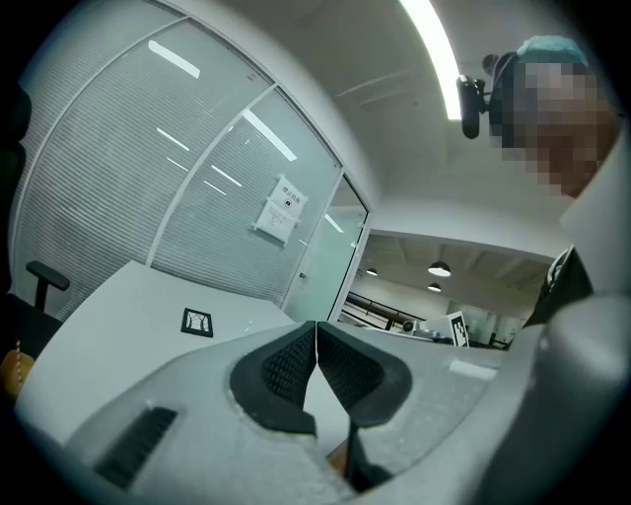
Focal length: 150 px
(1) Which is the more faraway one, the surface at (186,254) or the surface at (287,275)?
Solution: surface at (287,275)
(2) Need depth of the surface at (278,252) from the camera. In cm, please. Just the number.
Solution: 125
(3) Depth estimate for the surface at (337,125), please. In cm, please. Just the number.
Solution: 143
